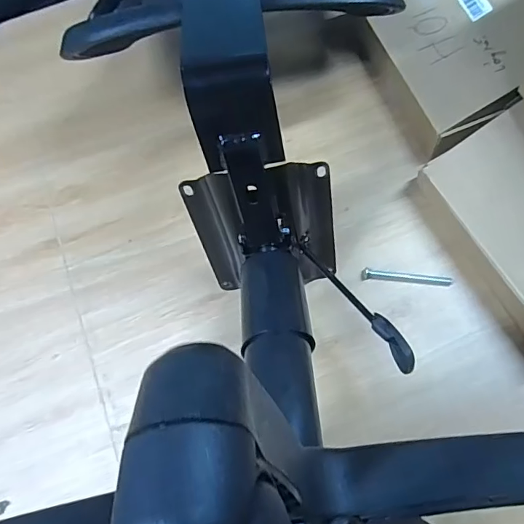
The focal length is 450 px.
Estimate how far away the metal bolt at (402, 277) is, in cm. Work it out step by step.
Opposite edges: (361, 274), (453, 281)
True span ≈ 12.7 cm
Span in the image = √((453 - 361)² + (281 - 274)²) = 92 px
Depth = focal length × true span / span in the image = 450 × 12.7 / 92 = 62.1 cm
